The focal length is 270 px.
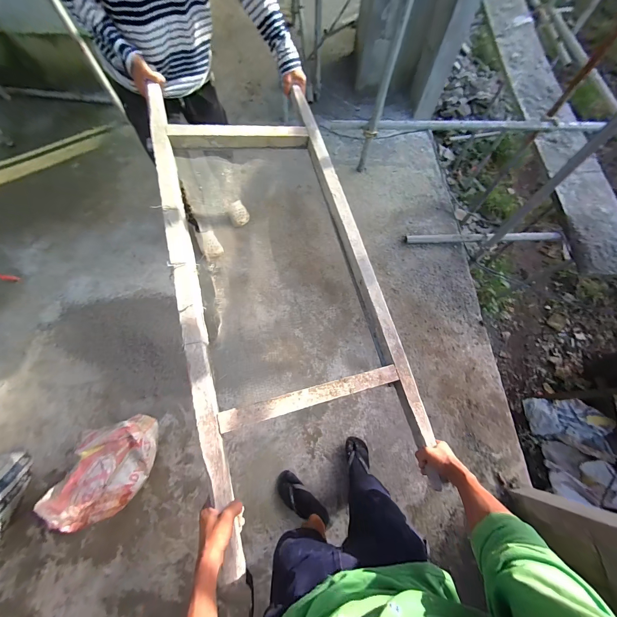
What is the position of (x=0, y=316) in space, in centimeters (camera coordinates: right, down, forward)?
(-163.6, 4.5, 142.2)

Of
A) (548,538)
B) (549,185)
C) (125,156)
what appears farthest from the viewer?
(125,156)

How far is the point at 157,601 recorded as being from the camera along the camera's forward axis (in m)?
1.049

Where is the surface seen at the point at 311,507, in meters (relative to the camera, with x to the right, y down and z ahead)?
(0.015, 0.839, 1.131)

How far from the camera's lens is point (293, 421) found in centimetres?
129.9

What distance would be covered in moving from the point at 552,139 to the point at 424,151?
0.866 m

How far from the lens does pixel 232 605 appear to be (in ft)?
3.460

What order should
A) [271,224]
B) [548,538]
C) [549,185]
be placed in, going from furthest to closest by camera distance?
[271,224]
[549,185]
[548,538]

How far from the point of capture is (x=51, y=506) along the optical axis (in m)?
0.828

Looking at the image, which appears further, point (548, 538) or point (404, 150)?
point (404, 150)

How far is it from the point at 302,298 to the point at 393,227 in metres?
0.795

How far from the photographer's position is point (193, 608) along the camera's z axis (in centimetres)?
40.0

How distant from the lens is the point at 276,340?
1.458 meters

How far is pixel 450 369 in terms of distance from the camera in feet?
4.708

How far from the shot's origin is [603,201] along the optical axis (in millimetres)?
1691

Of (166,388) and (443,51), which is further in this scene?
(443,51)

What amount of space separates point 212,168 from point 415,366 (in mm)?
1290

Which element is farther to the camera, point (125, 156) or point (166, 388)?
point (125, 156)

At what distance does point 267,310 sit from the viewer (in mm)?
1512

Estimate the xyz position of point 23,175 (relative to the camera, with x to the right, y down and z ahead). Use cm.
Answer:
(-198.3, -92.8, 186.0)

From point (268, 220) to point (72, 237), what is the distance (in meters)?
1.219

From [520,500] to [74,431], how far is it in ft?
6.616

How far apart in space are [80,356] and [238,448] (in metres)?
0.958
